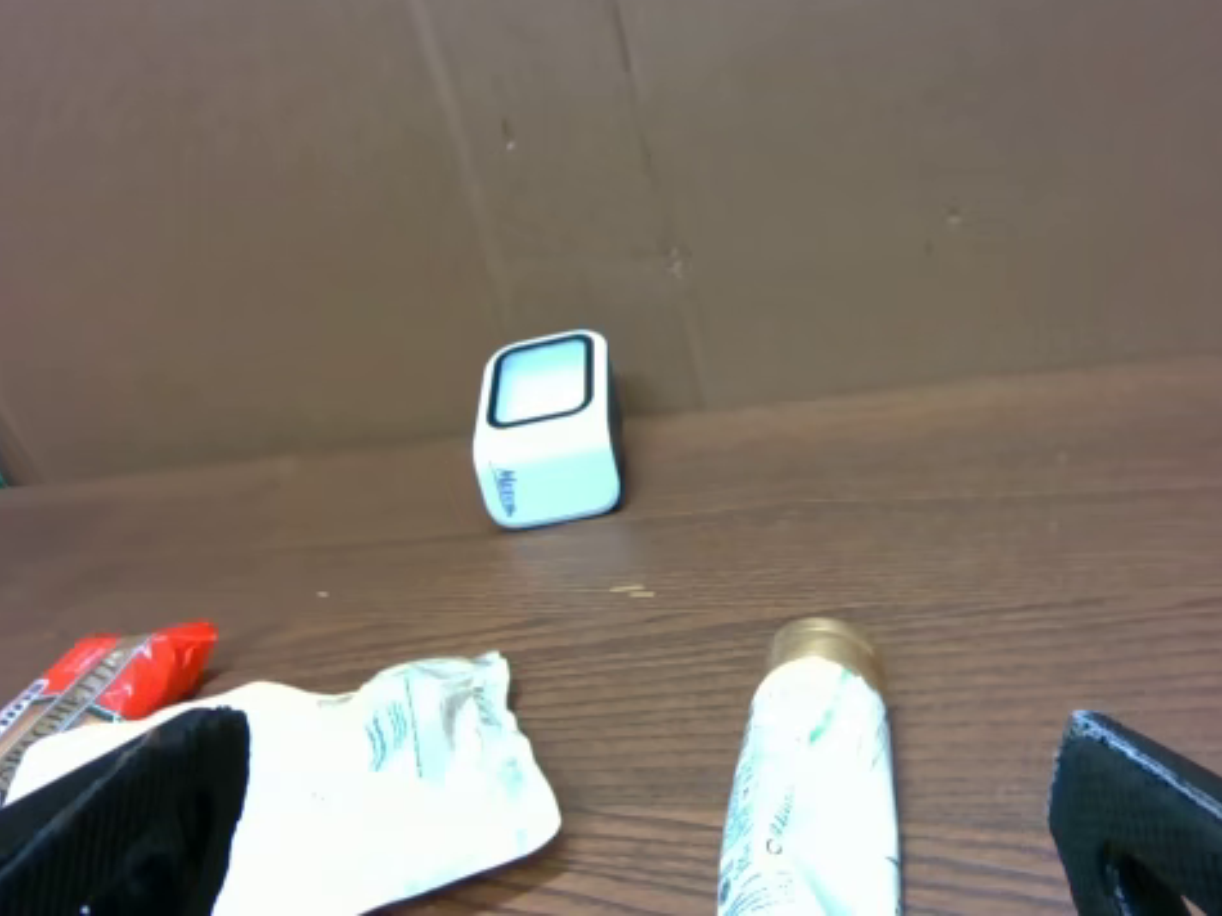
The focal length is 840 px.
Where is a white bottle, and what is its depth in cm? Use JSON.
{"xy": [809, 852], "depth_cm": 24.0}
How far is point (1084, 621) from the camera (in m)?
0.359
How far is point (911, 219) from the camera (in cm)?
55.9
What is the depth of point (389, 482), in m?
0.671
